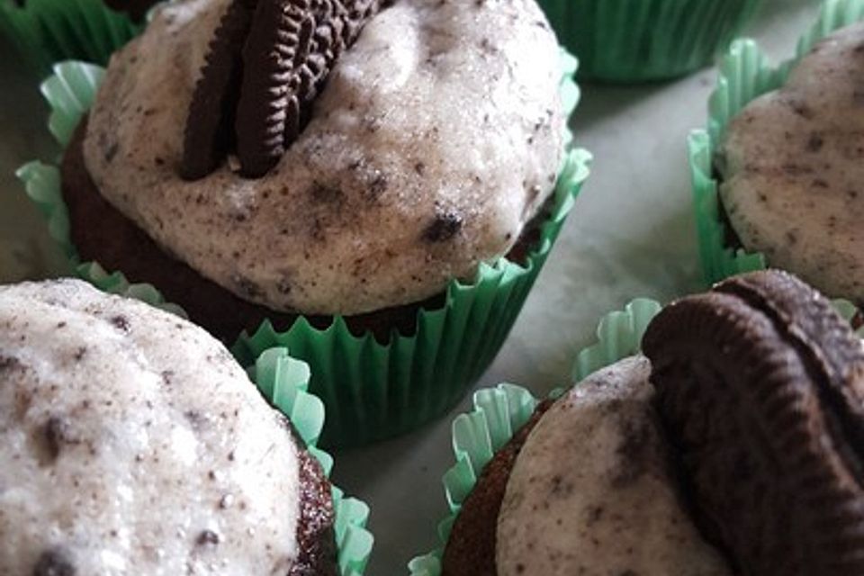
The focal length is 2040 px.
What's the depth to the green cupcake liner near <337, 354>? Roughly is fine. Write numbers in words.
twenty-five centimetres

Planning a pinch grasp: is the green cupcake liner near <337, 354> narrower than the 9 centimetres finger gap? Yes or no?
yes

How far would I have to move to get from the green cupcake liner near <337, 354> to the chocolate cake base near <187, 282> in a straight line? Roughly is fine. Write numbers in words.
two centimetres

